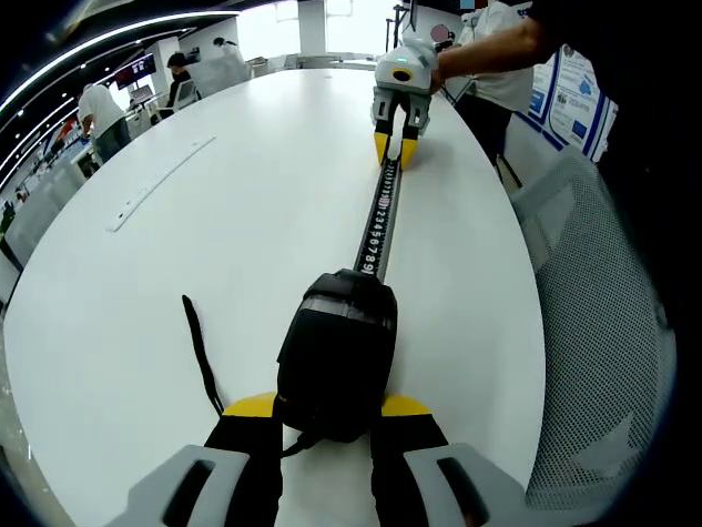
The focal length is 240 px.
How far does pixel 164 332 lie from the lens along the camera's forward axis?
0.155 meters

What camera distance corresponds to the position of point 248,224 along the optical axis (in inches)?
9.27

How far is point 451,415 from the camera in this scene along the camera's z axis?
0.135m

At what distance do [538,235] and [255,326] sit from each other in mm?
390

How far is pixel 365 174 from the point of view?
30.2 centimetres

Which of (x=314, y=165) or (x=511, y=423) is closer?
(x=511, y=423)

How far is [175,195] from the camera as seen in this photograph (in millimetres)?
272

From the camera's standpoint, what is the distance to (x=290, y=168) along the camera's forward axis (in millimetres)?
307

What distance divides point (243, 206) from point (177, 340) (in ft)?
0.549

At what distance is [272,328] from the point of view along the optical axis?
170 mm

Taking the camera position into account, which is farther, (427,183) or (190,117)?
(190,117)

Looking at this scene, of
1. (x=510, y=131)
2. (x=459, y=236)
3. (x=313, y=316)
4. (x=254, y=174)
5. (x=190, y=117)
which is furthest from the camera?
(x=510, y=131)

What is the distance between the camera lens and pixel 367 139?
0.380 meters

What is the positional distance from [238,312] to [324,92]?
771mm

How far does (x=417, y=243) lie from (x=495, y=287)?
9.4 centimetres

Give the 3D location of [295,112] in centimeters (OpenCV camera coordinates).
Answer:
(-12.9, -37.3, 47.9)

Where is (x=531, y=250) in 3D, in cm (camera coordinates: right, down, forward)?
(27.3, -2.5, 27.6)

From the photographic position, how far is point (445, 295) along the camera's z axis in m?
0.197

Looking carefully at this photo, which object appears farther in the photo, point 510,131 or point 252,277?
point 510,131

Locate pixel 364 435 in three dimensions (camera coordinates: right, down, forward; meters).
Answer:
(0.011, 0.115, 0.127)

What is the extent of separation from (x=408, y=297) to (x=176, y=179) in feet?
1.321

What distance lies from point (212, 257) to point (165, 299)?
6.5cm

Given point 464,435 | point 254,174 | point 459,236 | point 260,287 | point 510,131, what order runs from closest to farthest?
1. point 464,435
2. point 260,287
3. point 459,236
4. point 254,174
5. point 510,131
